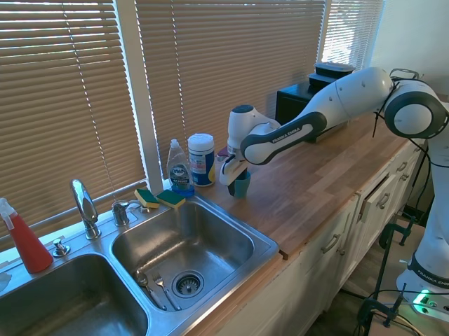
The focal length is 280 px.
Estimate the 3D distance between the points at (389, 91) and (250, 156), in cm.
38.0
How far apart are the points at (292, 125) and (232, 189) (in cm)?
38.4
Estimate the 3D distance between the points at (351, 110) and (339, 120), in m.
0.042
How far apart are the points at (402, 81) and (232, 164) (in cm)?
52.3
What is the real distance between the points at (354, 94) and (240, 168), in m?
0.452
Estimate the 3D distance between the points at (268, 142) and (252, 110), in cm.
14.3
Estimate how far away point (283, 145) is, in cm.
78.4
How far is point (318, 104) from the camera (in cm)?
73.2
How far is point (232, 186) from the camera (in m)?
1.033
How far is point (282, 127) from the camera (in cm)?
77.0
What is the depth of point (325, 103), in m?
0.724
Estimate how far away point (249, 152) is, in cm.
81.9
